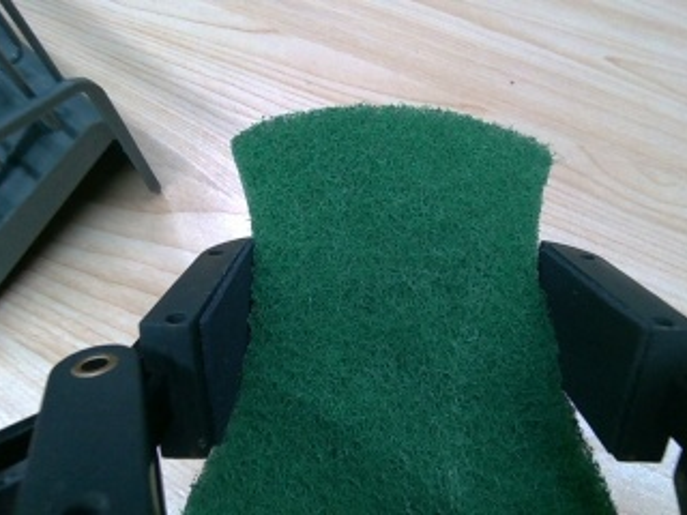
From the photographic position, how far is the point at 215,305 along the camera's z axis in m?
0.073

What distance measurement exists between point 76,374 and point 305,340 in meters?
0.035

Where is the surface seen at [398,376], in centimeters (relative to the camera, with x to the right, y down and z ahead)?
(0.9, 2.0, 7.8)

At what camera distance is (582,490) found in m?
0.074

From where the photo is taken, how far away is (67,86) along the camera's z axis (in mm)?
135

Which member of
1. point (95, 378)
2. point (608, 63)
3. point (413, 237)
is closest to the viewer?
point (95, 378)

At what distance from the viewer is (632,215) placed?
183 millimetres

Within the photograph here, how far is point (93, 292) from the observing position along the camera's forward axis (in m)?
0.173

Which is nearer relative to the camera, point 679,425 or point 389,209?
point 679,425

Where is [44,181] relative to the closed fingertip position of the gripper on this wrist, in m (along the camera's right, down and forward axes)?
(-0.108, -0.031, 0.040)

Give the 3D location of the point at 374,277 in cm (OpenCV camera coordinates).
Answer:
(0.6, 0.4, 8.3)

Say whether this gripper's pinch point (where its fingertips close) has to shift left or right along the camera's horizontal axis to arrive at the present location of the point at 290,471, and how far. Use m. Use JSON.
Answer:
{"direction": "left", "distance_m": 0.021}

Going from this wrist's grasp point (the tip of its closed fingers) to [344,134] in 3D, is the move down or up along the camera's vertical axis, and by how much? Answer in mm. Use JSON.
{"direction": "up", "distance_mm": 31}

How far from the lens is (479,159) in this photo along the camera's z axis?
92mm

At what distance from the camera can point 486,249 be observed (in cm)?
8.6

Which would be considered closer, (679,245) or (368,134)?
(368,134)

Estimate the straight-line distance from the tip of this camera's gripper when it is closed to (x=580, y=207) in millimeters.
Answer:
114

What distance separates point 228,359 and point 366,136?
4.9 centimetres

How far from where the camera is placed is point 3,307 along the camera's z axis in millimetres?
171

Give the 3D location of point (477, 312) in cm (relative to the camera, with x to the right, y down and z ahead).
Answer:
(2.4, 1.0, 8.2)

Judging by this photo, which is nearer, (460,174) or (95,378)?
(95,378)

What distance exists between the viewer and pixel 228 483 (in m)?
0.076

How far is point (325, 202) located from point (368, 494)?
5.0 cm

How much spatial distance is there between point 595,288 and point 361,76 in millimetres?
175

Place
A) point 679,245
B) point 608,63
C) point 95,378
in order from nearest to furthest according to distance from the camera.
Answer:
point 95,378
point 679,245
point 608,63

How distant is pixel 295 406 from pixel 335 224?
33 mm

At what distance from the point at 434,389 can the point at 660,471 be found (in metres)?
0.115
